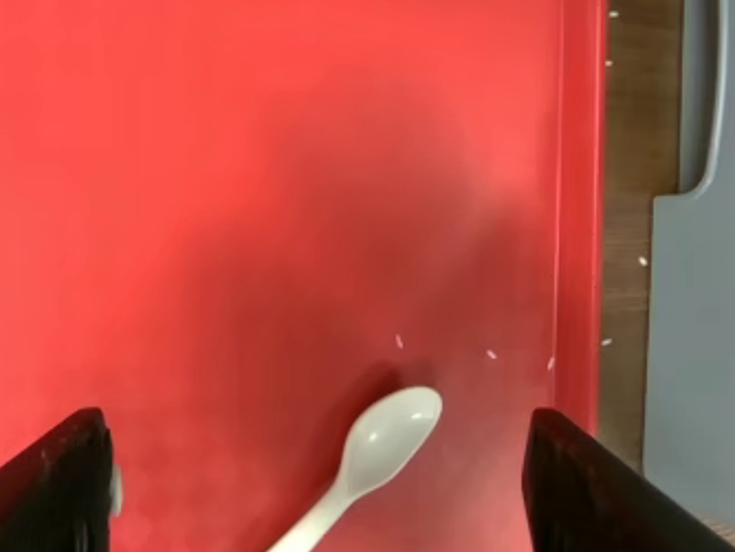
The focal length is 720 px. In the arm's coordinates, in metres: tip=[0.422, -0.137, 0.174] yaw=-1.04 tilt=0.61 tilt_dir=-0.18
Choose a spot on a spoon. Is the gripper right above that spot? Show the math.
Spoon: pixel (357, 478)
Spot straight below the gripper: (114, 279)
Error right in the image ≈ 0.097 m
Error up in the image ≈ -0.086 m
Image right, in the arm's axes = (cos(yaw), sin(yaw)) = (cos(-1.04), sin(-1.04)) = (0.506, -0.862)
Image up, in the arm's axes = (-sin(yaw), cos(yaw)) = (0.862, 0.506)
Move = error right * image right + error up * image up = 0.097 * (0.506, -0.862) + (-0.086) * (0.862, 0.506) = (-0.025, -0.127) m
Target = tip + move = (0.422, -0.137) + (-0.025, -0.127) = (0.397, -0.264) m
Distance to move = sqrt((-0.025)^2 + (-0.127)^2) = 0.129 m
Lined up (within 0.02 m)? 0.129 >= 0.02, so no
